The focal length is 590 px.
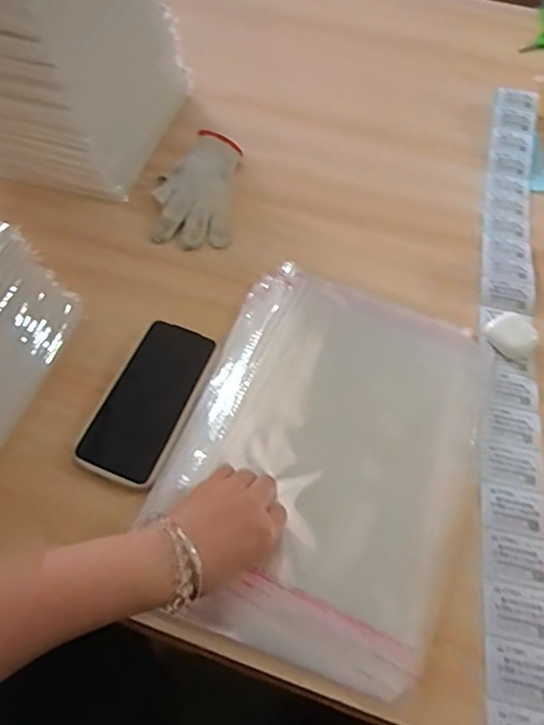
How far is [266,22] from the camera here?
986 mm

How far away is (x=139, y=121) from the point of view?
70.9 centimetres

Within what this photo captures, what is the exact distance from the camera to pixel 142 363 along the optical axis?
0.592m

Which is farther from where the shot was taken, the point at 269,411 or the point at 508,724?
the point at 269,411

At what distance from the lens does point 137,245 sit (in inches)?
26.96

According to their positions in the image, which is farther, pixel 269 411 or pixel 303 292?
pixel 303 292

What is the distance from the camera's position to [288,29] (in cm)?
98.0

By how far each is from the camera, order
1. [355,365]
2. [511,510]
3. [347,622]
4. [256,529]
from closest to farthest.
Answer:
1. [256,529]
2. [347,622]
3. [511,510]
4. [355,365]

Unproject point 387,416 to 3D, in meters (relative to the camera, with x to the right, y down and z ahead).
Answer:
(0.112, 0.047, 0.602)

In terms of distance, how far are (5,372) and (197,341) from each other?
0.589 ft

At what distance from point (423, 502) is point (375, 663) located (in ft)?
0.447

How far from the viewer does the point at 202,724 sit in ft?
2.994

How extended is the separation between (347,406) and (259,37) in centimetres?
72.0

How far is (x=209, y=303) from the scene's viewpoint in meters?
0.653

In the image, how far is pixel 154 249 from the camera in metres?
0.686

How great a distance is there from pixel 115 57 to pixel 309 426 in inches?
18.16

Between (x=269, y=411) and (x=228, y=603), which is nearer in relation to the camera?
(x=228, y=603)

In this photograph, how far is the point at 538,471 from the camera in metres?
0.572

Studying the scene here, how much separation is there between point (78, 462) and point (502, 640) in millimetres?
371

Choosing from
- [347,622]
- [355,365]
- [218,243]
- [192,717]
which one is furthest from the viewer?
[192,717]

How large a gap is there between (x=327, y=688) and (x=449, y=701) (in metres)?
0.087

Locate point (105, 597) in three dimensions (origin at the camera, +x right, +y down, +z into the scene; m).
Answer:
(-0.103, 0.139, 0.395)

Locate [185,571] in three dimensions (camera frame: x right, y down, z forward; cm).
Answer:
(-5.7, 13.2, 41.9)
